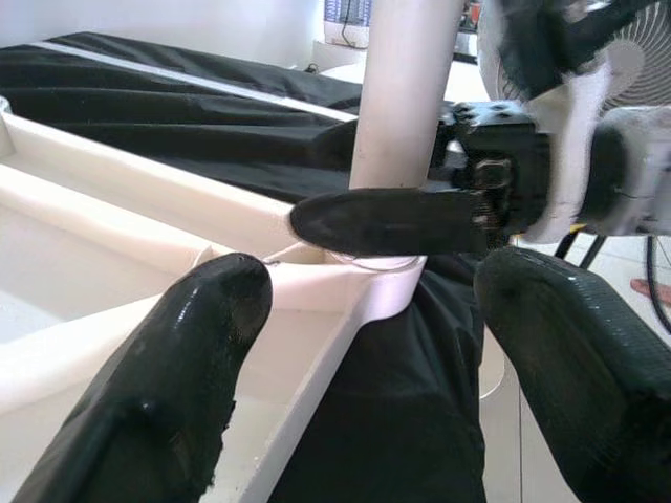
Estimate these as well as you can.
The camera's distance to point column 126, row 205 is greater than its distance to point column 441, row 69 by 8.6 cm.
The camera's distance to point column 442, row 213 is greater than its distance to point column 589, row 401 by 8.9 cm.
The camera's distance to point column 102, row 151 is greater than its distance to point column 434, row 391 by 5.6 cm.
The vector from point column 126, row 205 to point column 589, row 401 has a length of 23.9 cm.
